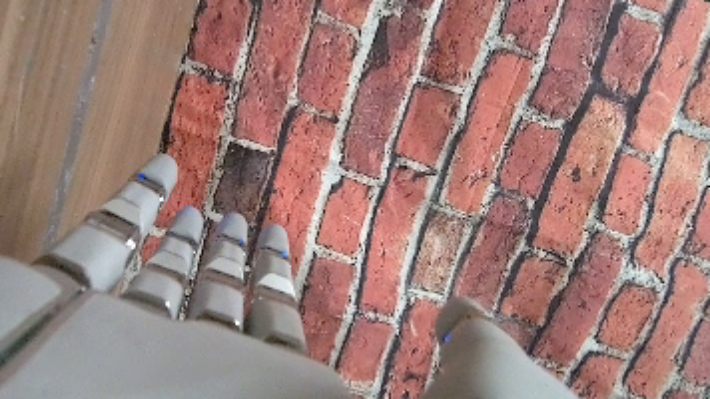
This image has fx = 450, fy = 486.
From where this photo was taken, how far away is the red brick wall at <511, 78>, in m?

0.578 metres.

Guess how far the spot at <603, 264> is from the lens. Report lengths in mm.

639 millimetres.

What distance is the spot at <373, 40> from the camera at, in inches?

21.2 inches.

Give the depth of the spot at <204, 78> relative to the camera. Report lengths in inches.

18.9 inches.

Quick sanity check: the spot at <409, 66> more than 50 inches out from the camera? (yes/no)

No.

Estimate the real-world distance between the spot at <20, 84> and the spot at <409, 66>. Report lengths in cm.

45.2 centimetres.

